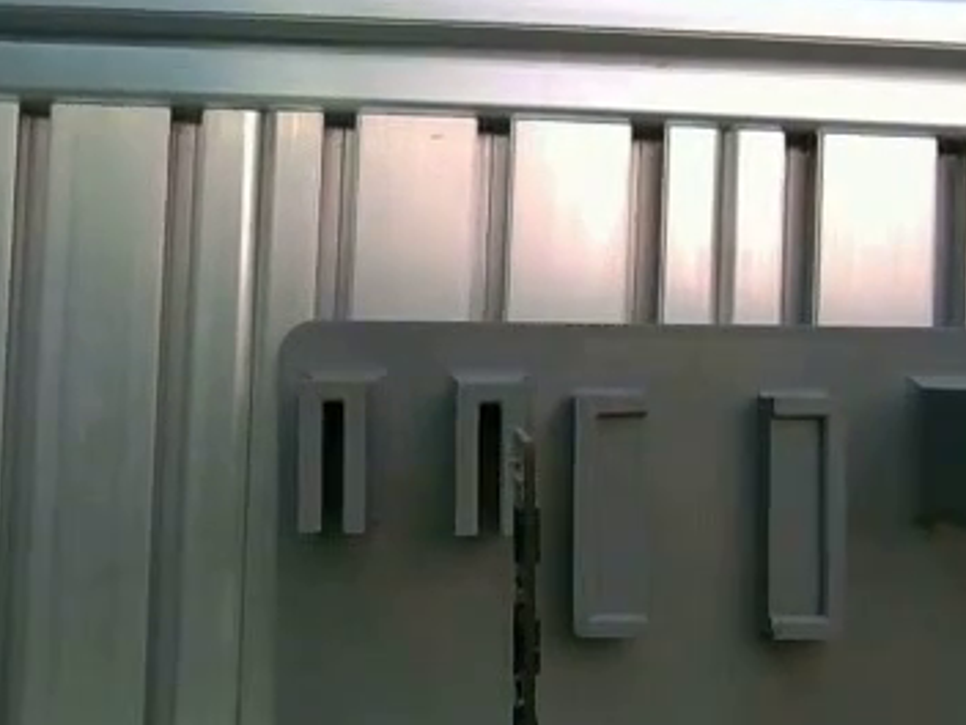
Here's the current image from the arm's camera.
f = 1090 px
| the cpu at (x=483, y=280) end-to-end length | Cpu not visible. |
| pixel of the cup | Not in the image. |
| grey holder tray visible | YES. |
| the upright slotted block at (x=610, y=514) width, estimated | 2 centimetres. |
